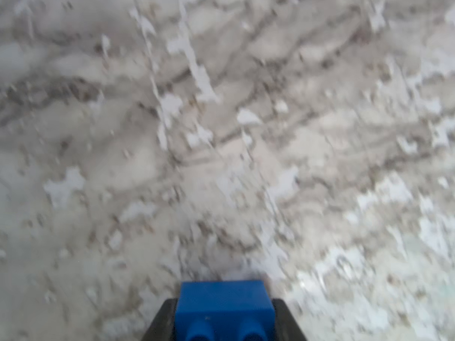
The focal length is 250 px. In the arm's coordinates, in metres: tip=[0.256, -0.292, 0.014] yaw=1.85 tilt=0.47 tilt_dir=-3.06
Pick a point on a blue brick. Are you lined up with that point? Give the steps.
Blue brick: at (225, 331)
Where the gripper would land: (219, 309)
Gap right in the picture ≈ -0.001 m
Gap up in the picture ≈ 0.004 m
Picture right, in the arm's axes = (cos(yaw), sin(yaw)) = (cos(1.85), sin(1.85)) = (-0.276, 0.961)
Picture up, in the arm's axes = (-sin(yaw), cos(yaw)) = (-0.961, -0.276)
Move = gap right × picture right + gap up × picture up = -0.001 × (-0.276, 0.961) + 0.004 × (-0.961, -0.276) = (-0.004, -0.002) m
Goal = tip + move = (0.256, -0.292) + (-0.004, -0.002) = (0.252, -0.294) m
Distance to move = √((-0.004)² + (-0.002)²) = 0.004 m
Lined up (within 0.02 m)? 0.004 < 0.02, so yes
